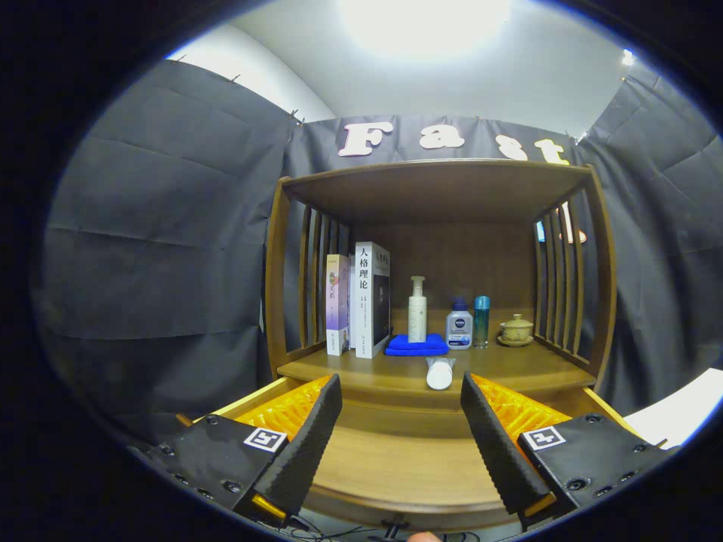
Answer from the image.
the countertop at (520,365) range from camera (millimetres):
350
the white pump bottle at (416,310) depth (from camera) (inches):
21.5
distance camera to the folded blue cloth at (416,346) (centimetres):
48.0
